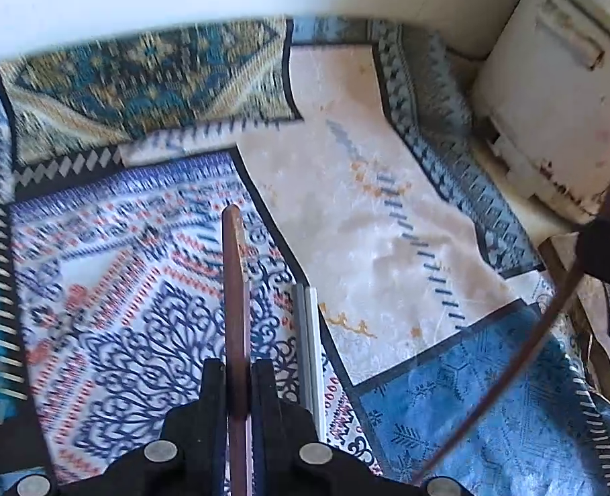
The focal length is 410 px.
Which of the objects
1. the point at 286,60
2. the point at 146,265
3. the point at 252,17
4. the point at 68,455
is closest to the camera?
the point at 68,455

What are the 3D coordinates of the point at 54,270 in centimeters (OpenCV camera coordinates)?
(-14.9, 1.2, 21.4)

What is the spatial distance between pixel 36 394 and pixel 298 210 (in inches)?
8.08

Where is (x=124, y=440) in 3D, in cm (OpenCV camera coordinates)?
(-8.9, 9.8, 17.8)

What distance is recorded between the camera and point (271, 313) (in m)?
0.238

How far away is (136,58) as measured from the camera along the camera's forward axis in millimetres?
271

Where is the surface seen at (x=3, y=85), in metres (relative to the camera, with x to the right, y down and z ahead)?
(-0.215, -0.125, 0.226)

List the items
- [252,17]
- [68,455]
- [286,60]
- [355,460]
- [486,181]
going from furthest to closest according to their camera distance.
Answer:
[486,181], [286,60], [252,17], [68,455], [355,460]

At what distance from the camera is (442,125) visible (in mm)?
386

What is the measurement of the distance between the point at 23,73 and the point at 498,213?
420 millimetres

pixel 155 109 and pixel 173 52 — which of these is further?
pixel 155 109

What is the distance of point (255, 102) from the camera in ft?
1.132

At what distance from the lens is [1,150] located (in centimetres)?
24.7

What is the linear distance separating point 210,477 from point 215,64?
1.048 feet

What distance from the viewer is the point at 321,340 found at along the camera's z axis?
239mm

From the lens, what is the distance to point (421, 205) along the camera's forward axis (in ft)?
1.051

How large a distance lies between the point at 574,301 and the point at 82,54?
454 millimetres

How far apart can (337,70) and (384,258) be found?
7.60 inches

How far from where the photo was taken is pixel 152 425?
0.187 m

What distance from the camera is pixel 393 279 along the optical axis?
0.281 meters

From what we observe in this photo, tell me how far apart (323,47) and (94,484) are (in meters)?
0.376

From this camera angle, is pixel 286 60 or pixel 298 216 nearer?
pixel 298 216

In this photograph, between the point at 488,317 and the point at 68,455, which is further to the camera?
the point at 488,317
